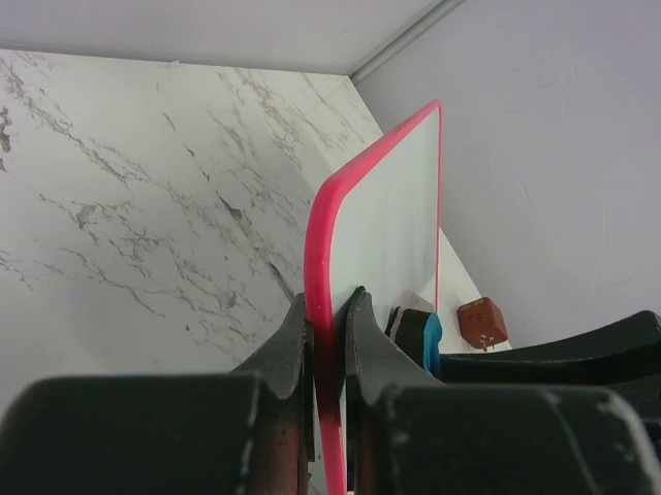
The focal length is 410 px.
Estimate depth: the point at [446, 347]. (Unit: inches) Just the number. 22.6
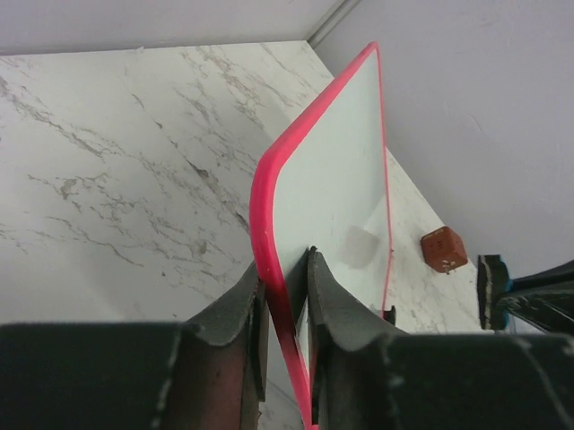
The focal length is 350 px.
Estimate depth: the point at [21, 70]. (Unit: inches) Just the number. 10.6
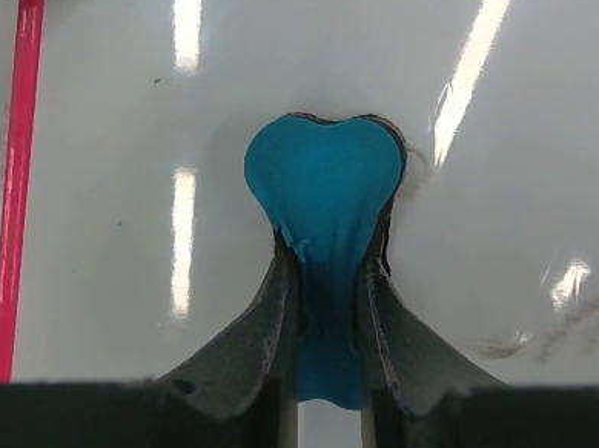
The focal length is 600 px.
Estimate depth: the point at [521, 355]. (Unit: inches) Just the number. 6.1
